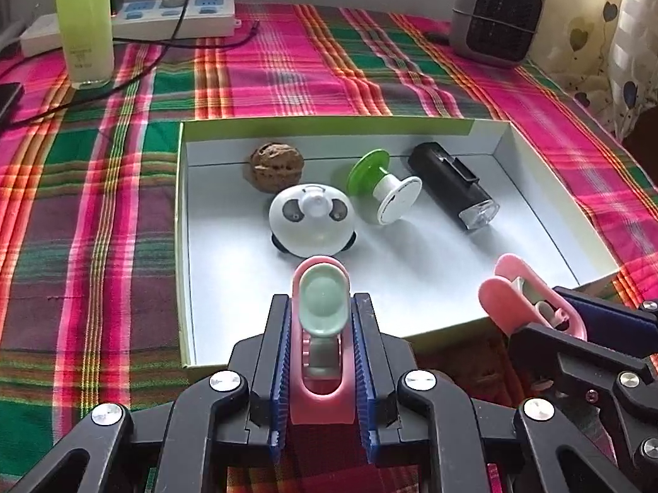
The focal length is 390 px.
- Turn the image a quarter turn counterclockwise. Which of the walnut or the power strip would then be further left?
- The power strip
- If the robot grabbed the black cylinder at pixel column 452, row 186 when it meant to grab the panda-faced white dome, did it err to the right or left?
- Right
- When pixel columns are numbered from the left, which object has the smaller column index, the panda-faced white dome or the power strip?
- The power strip
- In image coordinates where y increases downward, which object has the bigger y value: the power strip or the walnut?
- The walnut
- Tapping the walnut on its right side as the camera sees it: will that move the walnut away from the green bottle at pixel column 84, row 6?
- No
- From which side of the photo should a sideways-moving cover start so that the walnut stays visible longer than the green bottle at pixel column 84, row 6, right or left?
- Left
